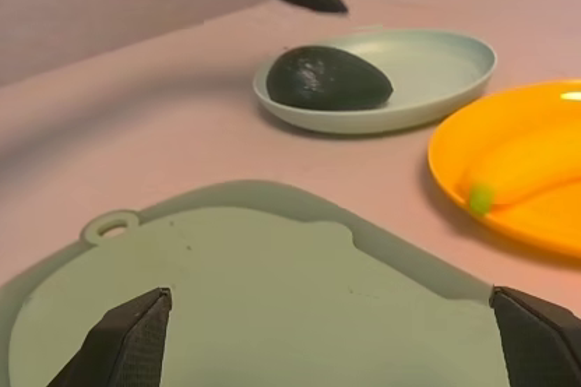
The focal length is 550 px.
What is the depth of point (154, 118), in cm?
50.5
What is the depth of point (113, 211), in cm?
37.4
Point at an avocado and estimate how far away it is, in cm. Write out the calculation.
Position in the image: (310, 78)
Opposite edges: (267, 78), (387, 78)
Size in the image = 387 - 267 = 120 px
Physical size ≈ 9.8 cm
Distance from the camera = focal length × physical size / size in the image = 550 × 9.8 / 120 = 44.9 cm
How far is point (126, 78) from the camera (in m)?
0.608
